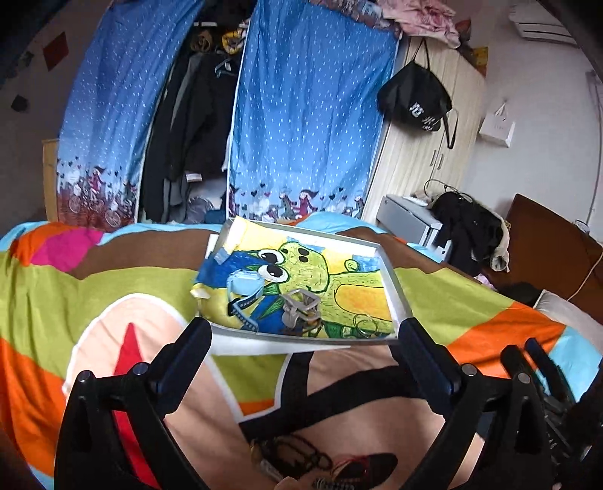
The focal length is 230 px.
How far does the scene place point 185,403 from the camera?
22.2cm

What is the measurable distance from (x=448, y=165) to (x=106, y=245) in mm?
1579

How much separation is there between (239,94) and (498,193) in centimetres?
146.1

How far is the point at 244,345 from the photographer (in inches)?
11.51

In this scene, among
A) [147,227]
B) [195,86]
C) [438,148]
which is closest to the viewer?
[147,227]

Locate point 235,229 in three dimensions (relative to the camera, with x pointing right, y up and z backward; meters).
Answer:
(-0.132, 0.047, -0.438)

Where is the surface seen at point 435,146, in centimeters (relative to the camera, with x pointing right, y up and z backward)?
(73.2, 59.7, -102.5)

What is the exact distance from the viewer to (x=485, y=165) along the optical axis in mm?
1039

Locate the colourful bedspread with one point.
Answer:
(94,297)

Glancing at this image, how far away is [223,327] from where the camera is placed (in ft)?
0.897

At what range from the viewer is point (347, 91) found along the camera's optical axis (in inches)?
32.10

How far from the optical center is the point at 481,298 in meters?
0.467

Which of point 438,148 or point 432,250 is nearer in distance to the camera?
point 432,250

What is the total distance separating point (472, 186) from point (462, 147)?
0.268m

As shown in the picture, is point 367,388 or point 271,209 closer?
point 367,388

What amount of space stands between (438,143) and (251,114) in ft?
3.239

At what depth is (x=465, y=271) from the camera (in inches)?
31.45

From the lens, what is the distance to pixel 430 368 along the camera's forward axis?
7.2 cm
